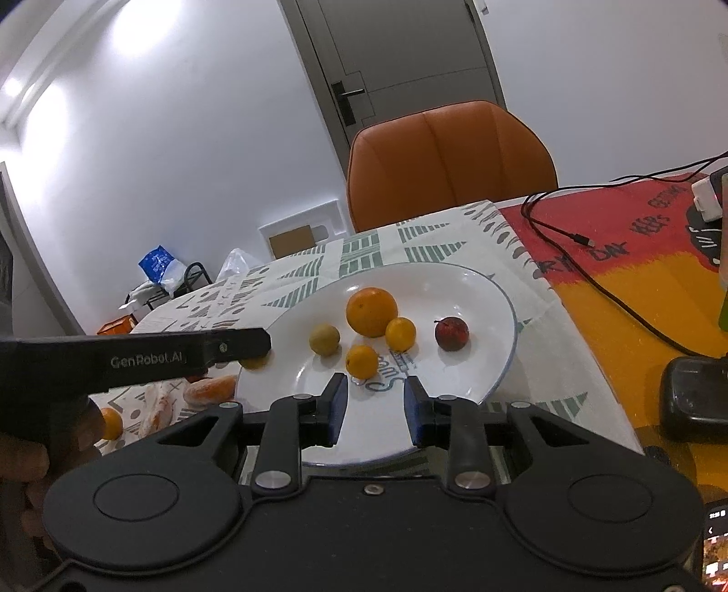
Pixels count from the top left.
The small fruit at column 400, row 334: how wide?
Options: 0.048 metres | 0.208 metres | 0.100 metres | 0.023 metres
0.023 metres
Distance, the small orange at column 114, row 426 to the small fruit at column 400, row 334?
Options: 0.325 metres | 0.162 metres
0.325 metres
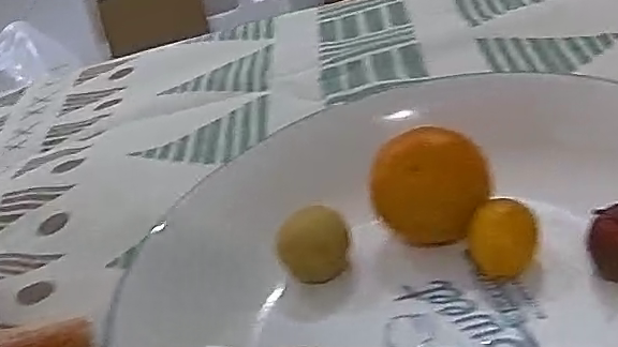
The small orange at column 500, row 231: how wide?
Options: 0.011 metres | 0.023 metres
0.023 metres
